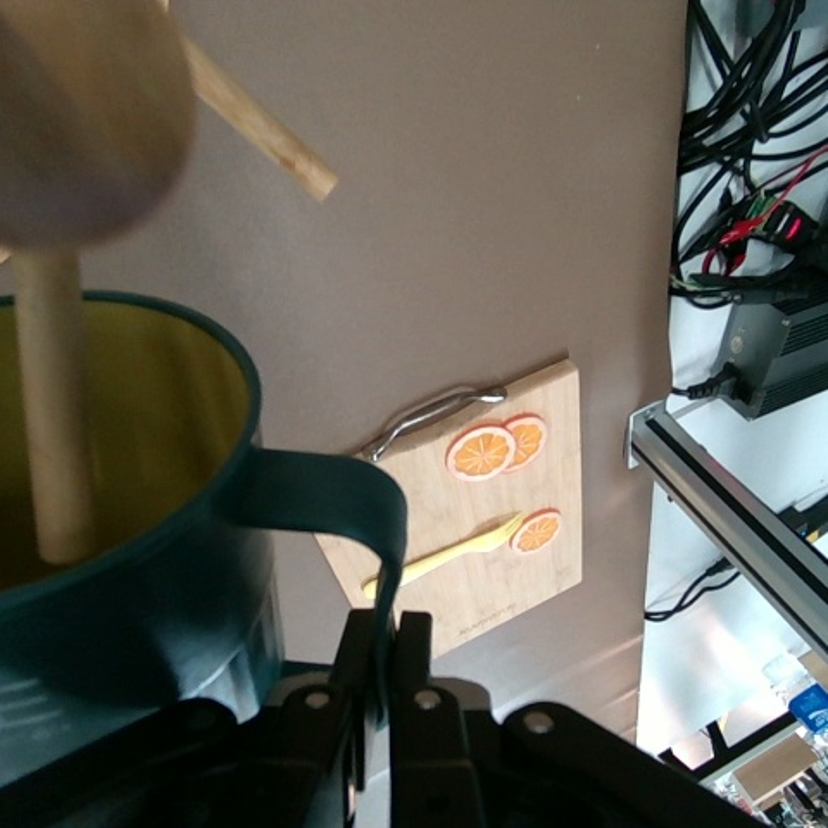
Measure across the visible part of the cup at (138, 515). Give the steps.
Physical size: about 7.9 cm
Endpoints: (138, 297), (138, 716)
Size in the image = 716 - 297 = 419 px
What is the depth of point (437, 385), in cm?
49.3
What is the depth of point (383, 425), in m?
0.495
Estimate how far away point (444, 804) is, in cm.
8.7
